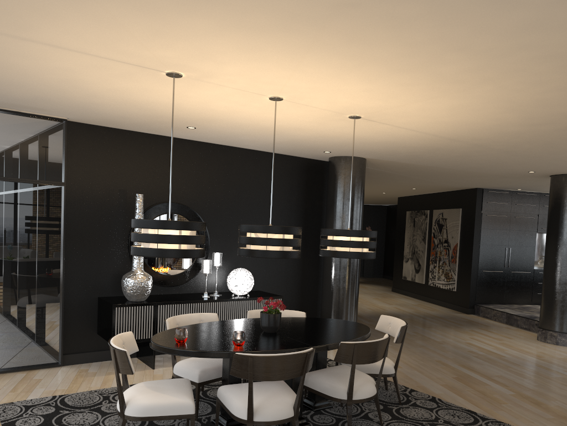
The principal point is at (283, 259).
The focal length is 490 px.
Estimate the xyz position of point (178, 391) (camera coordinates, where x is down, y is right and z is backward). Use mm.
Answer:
(953, -759, -3538)

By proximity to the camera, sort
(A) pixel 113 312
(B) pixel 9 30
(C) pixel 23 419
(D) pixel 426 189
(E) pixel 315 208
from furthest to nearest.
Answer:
(D) pixel 426 189
(E) pixel 315 208
(A) pixel 113 312
(C) pixel 23 419
(B) pixel 9 30

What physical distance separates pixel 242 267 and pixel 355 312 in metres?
1.82

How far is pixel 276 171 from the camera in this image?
23.0 feet

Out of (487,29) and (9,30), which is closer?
(487,29)

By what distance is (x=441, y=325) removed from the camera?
9.17 m

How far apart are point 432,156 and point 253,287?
305 centimetres

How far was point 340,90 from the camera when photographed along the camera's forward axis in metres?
3.77

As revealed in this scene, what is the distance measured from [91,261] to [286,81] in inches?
130

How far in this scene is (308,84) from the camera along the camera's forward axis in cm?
363

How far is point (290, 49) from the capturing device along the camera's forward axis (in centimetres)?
295

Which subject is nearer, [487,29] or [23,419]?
[487,29]

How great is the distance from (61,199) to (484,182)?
24.7ft

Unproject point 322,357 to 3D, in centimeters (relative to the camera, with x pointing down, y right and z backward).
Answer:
(90, 36, -451)

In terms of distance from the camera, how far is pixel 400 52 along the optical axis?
2920mm

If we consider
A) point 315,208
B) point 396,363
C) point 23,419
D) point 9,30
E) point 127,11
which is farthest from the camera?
point 315,208

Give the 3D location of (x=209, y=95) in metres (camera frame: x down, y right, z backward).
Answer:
(-1.37, -0.62, -4.07)

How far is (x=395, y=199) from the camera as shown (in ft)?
49.4

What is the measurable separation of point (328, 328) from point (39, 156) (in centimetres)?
357

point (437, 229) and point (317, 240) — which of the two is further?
point (437, 229)

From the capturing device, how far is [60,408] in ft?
13.9

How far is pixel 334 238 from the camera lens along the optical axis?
14.9 ft

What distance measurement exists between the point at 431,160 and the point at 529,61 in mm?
4114
